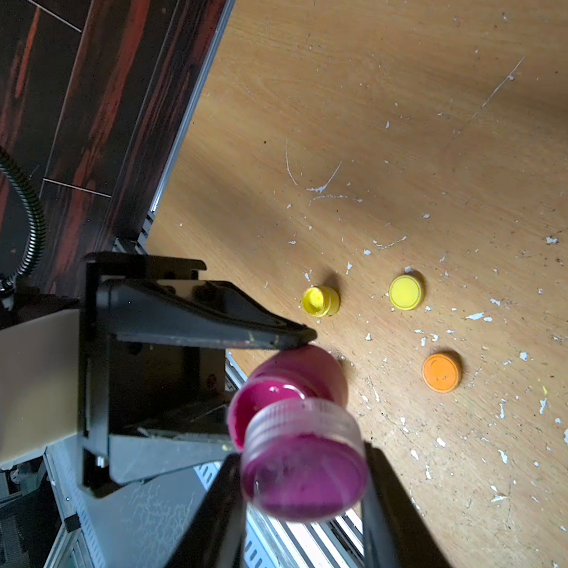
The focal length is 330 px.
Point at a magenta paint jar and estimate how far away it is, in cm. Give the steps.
Position in the image: (302, 372)
Endpoints: (227, 415), (340, 368)
Size in the image = sqrt((340 - 227)**2 + (415 - 368)**2) = 122 px
Real size ~ 4.2 cm
Distance from the camera = focal length * real size / size in the image = 330 * 4.2 / 122 = 11.4 cm
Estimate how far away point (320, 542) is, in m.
0.38
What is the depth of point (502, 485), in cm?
27.8
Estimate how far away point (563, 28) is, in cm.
27.3
